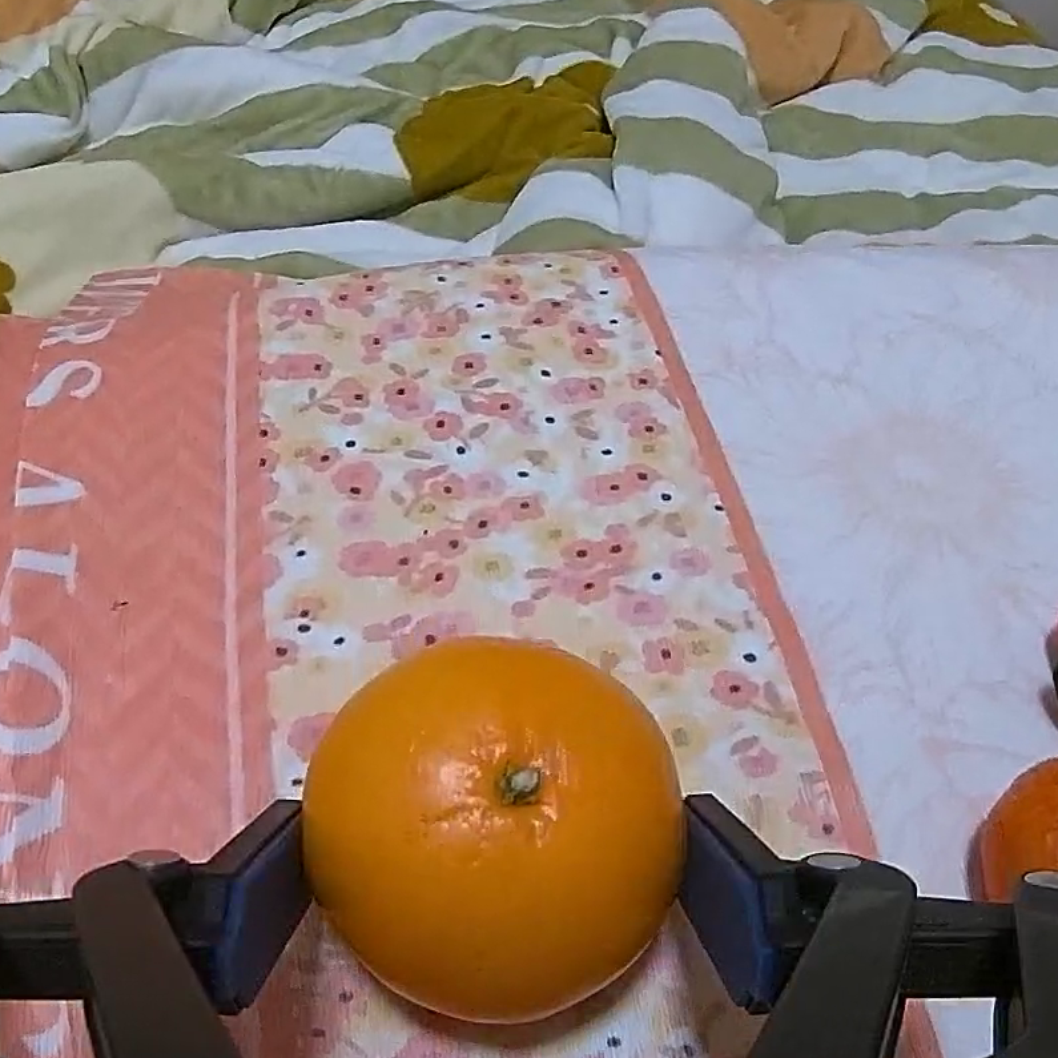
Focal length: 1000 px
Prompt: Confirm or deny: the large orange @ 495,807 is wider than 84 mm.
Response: no

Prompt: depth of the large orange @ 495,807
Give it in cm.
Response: 12 cm

